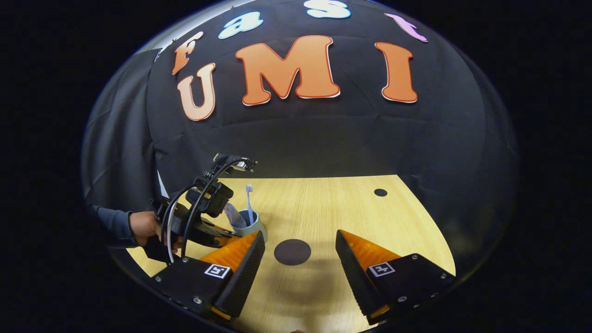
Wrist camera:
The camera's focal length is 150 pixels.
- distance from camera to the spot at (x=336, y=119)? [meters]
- 0.464 meters.
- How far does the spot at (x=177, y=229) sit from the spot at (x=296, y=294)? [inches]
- 9.6 inches.
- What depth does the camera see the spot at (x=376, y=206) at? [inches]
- 15.9 inches.
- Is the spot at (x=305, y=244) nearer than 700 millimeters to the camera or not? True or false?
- True.
